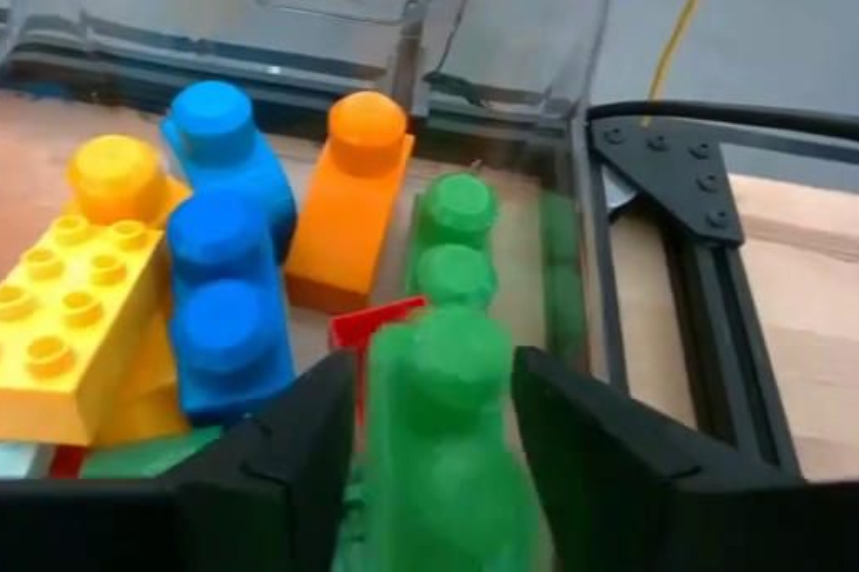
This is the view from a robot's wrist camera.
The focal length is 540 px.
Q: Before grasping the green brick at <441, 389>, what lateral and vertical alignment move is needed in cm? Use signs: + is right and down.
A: (0.2, 0.6)
